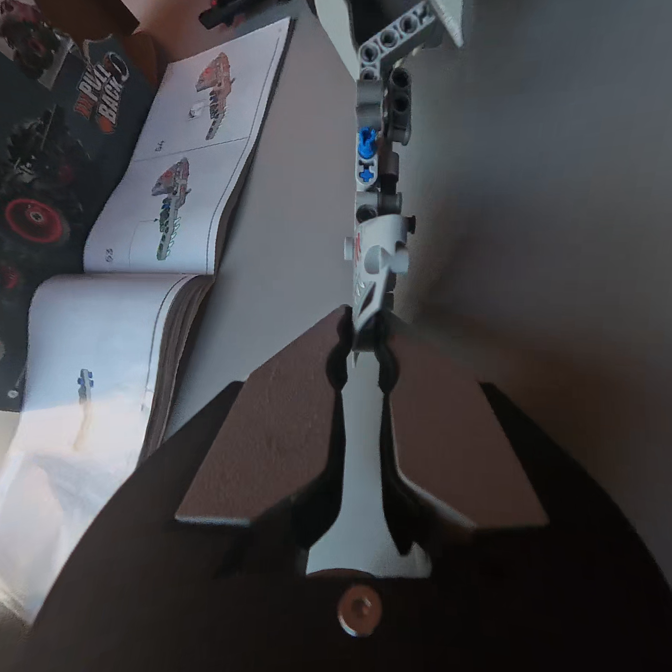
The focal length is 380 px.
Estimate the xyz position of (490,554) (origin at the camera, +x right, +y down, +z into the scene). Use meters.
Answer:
(0.025, 0.035, 0.057)

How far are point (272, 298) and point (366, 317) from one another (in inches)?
3.86

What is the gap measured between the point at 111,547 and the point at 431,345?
0.083 metres

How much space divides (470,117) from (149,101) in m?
0.270

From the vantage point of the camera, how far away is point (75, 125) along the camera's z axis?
278 millimetres

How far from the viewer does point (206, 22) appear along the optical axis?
30.2 cm

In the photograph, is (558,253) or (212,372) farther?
(212,372)

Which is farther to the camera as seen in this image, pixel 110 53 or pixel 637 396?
pixel 110 53

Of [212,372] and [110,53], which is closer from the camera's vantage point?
[212,372]

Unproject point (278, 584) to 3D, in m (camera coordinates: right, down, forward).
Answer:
(-0.008, 0.035, 0.052)

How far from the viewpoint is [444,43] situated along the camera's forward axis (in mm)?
201

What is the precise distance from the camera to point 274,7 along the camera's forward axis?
0.290 metres

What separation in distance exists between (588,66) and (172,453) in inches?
8.49

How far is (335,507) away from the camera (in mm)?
75

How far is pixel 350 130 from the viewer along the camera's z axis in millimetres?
214

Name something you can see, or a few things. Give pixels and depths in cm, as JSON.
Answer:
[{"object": "grey table", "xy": [597, 237], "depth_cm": 13.6}, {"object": "open instruction booklet", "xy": [187, 169], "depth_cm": 27.0}]

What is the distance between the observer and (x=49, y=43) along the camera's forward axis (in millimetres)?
263

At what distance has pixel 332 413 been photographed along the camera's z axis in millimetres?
87
